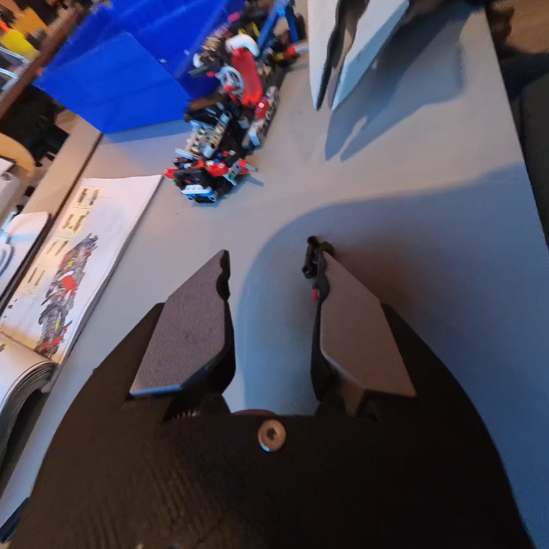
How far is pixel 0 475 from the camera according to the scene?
8.42 inches

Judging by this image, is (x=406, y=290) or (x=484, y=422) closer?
(x=484, y=422)

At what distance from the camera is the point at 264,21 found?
0.254 meters

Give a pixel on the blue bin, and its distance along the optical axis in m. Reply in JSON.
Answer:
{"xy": [124, 77], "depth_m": 0.298}

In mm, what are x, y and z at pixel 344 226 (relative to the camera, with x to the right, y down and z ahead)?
(53, -36, 174)

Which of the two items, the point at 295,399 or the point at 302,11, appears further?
the point at 302,11

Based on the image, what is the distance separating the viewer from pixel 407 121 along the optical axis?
0.187 meters

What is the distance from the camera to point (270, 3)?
257 millimetres

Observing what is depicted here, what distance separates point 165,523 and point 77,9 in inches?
100.50

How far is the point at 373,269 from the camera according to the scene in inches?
6.06

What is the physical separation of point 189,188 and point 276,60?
191 mm

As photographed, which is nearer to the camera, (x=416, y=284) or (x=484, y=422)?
(x=484, y=422)

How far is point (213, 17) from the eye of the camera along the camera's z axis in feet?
1.013

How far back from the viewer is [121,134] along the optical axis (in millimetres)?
421

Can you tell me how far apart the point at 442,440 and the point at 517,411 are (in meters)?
0.092

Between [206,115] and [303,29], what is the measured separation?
167mm

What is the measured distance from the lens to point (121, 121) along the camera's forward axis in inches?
15.58

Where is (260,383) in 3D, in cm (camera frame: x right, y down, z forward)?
(-0.9, 7.3, 15.4)
